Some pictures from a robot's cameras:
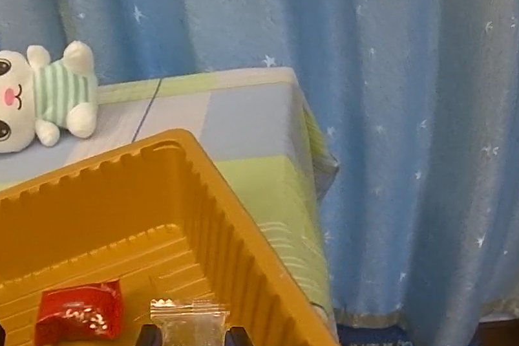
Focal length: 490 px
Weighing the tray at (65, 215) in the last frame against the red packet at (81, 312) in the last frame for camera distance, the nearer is the red packet.
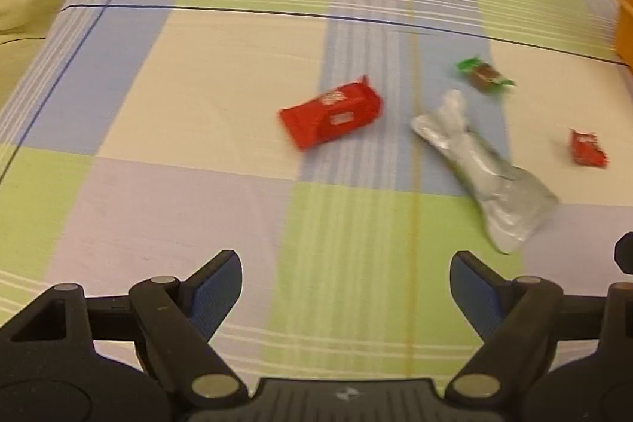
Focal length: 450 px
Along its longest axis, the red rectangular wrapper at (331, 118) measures sixty-six millimetres.
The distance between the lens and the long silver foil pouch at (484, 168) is two hundred seventy-six millimetres.
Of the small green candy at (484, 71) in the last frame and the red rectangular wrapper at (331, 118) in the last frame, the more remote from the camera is the small green candy.
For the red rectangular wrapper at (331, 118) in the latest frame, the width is thirty-one millimetres.
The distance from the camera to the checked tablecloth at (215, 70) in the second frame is three hundred thirty-nine millimetres.
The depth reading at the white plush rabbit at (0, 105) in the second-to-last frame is five hundred fourteen millimetres.
